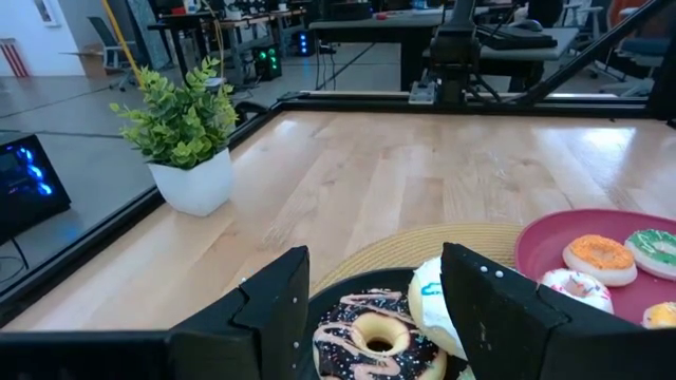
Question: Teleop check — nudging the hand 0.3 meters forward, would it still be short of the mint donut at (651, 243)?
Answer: no

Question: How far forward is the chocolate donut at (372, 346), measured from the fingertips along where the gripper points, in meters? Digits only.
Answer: 0.082

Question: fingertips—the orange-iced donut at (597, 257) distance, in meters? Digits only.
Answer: 0.264

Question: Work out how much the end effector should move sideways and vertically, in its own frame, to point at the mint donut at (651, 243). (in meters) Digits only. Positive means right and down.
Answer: (0.256, 0.084)

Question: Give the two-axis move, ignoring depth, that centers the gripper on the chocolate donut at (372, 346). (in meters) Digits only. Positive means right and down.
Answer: (0.011, 0.118)

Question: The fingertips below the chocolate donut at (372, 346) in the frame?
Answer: no

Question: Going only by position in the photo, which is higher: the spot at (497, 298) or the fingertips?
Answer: the fingertips

